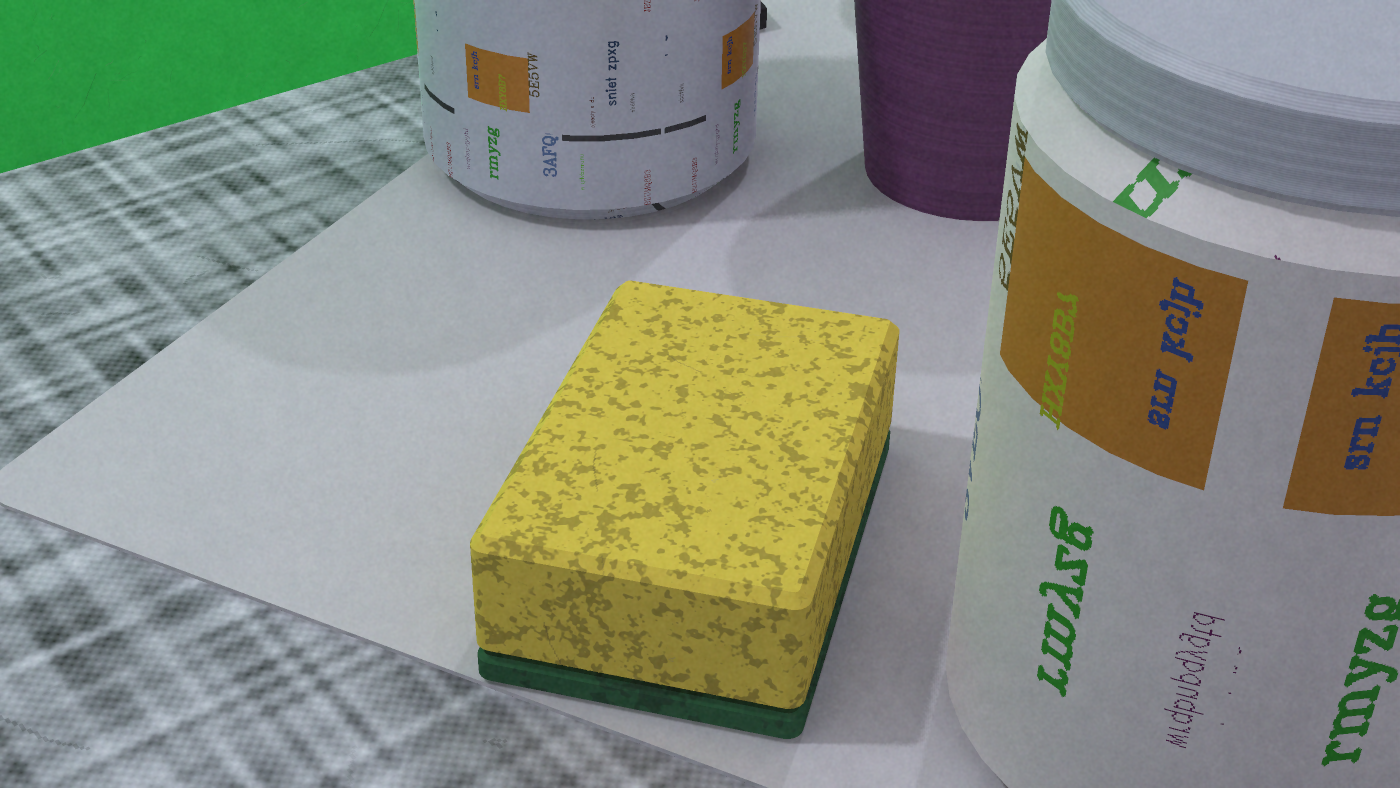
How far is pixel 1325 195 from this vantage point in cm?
22.4

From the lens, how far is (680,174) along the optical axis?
0.458m

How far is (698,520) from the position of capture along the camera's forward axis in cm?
31.5

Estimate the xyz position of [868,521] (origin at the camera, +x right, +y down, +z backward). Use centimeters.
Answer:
(3.3, 2.5, -36.6)

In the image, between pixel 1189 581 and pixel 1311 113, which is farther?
pixel 1189 581

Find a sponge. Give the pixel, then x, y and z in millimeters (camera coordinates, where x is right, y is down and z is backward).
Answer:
(689, 509), at (-2, 20, -317)

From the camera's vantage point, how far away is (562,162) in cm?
44.8

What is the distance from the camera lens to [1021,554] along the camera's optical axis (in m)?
0.278

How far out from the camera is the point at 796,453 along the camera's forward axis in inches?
13.02

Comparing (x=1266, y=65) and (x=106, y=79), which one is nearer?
(x=1266, y=65)

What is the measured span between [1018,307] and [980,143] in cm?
19.4

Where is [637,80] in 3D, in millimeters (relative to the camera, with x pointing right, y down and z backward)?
(-15, -73, -438)

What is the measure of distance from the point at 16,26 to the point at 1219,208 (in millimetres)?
713

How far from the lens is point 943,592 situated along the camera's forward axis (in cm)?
34.9

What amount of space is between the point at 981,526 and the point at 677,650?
0.056 metres

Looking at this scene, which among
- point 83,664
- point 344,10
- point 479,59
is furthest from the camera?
point 344,10

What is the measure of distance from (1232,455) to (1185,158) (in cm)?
4.0

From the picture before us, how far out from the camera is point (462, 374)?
40.6cm
